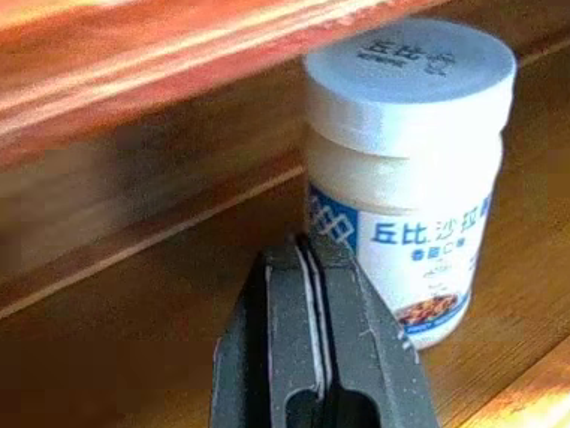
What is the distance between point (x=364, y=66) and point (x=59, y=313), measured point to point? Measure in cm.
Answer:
I get 13.7 centimeters.
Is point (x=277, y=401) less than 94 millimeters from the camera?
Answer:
Yes.
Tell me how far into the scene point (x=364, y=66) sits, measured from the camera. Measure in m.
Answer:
0.157 meters.
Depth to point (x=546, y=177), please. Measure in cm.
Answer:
27.5 centimeters.
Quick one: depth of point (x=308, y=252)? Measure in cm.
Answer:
I'd say 9.6 centimeters.
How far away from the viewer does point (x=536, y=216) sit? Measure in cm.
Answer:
The camera is 25.4 centimeters from point (x=536, y=216).
